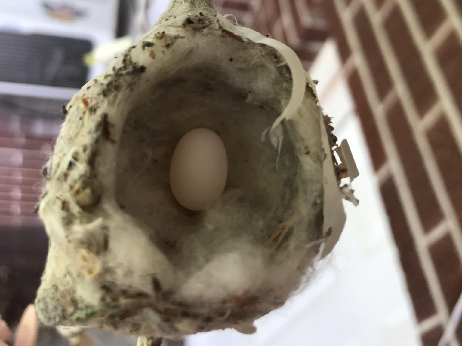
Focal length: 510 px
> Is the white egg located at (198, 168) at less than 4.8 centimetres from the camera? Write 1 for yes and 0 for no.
0
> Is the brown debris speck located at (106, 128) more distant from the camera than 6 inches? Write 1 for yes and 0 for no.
0
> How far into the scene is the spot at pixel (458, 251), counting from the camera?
Close to 11.1 centimetres.
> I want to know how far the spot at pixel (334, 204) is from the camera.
Depth: 6.6 centimetres.
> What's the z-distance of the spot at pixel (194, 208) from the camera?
That's 8.0 centimetres.
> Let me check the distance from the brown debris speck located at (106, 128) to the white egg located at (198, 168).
That's roughly 1.9 centimetres.
